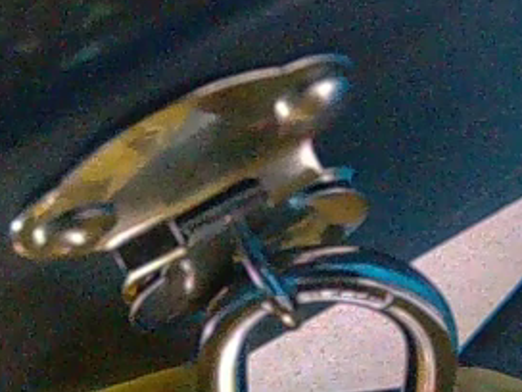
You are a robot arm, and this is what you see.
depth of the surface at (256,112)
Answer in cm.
About 6.0 centimeters from the camera.
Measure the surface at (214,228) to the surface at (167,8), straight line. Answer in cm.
That's roughly 1.8 centimeters.
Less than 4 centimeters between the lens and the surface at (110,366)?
No
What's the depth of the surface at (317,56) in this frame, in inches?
Roughly 2.4 inches from the viewpoint.
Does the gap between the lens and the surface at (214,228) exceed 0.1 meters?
No
